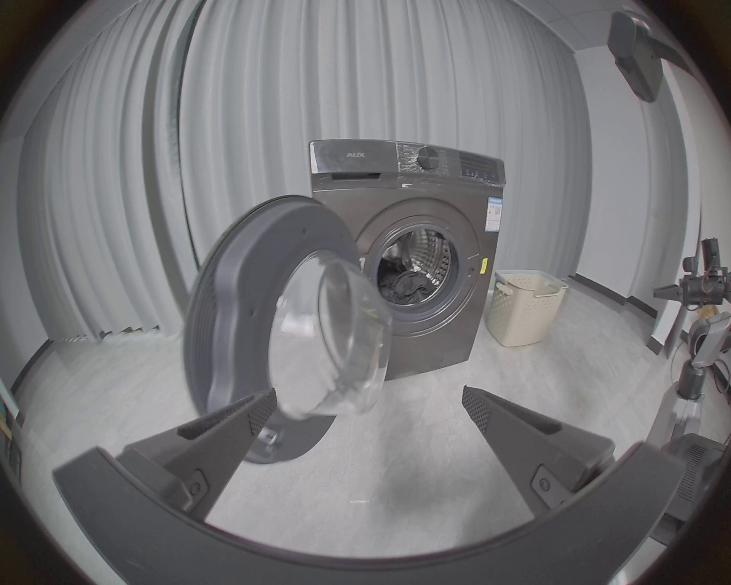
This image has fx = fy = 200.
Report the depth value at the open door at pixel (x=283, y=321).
21.7 centimetres

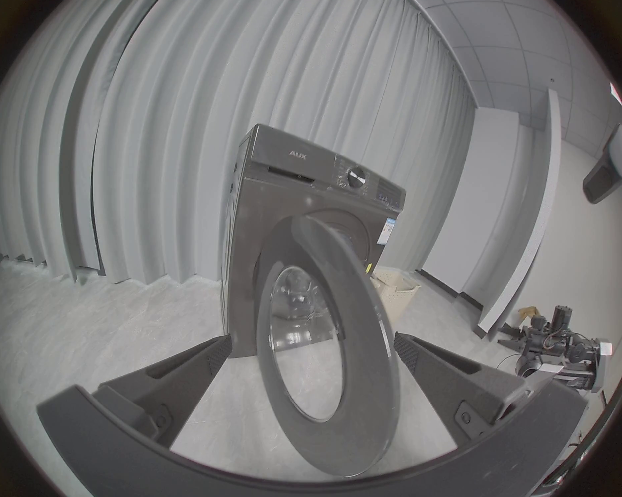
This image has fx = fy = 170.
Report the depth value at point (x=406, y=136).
118.0 centimetres

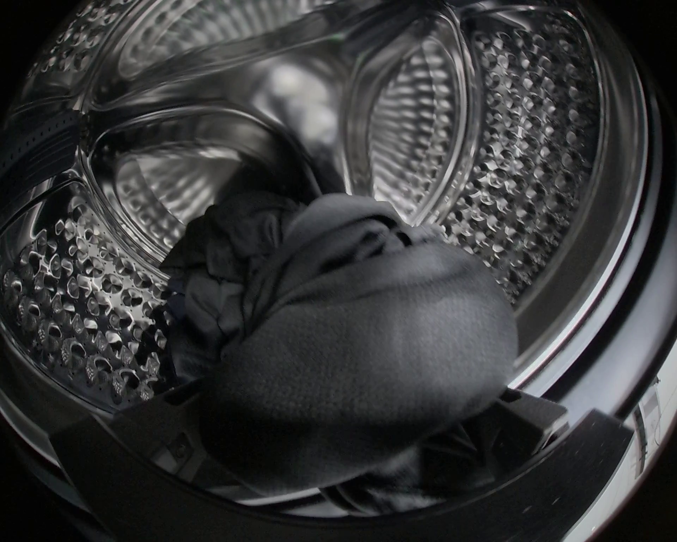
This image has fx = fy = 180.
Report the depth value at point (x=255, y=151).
14.4 centimetres

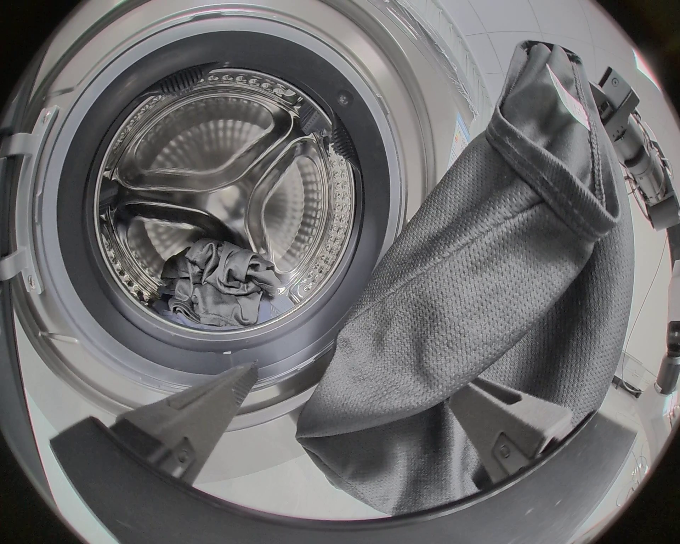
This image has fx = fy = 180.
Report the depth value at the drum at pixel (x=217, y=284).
23.8 centimetres

